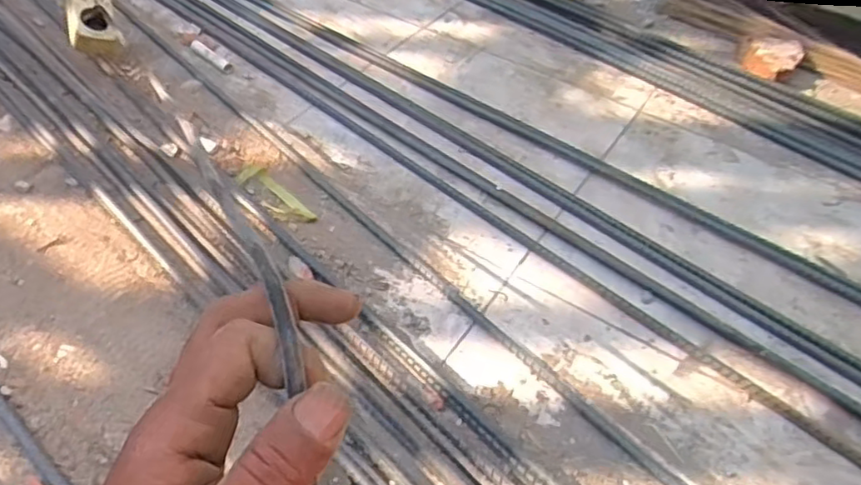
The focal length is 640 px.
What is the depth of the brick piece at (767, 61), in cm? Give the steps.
Opposite edges: (739, 51), (803, 59)
Actual size ≈ 10.7 cm
Size in pixels = √((803 − 739)² + (59 − 51)²) = 64 px
Depth = focal length × actual size / size in pixels = 640 × 10.7 / 64 = 107.0 cm
